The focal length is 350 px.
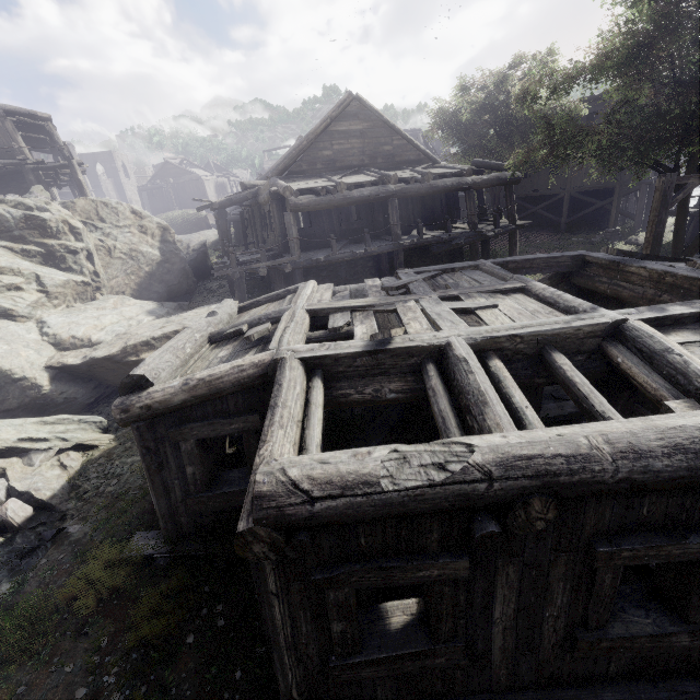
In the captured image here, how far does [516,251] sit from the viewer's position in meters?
17.9

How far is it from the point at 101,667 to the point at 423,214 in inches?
850

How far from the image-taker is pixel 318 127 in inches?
595

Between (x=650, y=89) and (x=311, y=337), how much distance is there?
14763mm

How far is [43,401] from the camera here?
9.45 m

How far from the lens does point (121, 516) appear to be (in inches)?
259

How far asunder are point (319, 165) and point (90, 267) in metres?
10.7

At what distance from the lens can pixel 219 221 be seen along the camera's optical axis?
18.9 metres

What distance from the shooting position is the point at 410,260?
18.5 meters

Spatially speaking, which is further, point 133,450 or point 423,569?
point 133,450

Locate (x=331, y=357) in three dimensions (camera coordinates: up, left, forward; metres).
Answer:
(-0.09, 0.24, 4.61)

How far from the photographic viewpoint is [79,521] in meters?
6.61

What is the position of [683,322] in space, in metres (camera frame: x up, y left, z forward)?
(0.36, -4.27, 4.49)

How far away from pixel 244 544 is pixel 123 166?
271 feet

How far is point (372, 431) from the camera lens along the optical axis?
788 centimetres

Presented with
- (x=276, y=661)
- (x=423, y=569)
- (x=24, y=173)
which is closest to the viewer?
(x=423, y=569)

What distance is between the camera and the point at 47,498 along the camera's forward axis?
6832 mm

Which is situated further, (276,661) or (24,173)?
(24,173)

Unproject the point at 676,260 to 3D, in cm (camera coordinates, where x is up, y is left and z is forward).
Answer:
(187, -685, 734)

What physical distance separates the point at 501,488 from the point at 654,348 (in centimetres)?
297

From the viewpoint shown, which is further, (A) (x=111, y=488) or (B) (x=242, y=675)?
(A) (x=111, y=488)

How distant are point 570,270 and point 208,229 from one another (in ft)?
137

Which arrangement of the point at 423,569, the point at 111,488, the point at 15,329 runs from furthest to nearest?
1. the point at 15,329
2. the point at 111,488
3. the point at 423,569
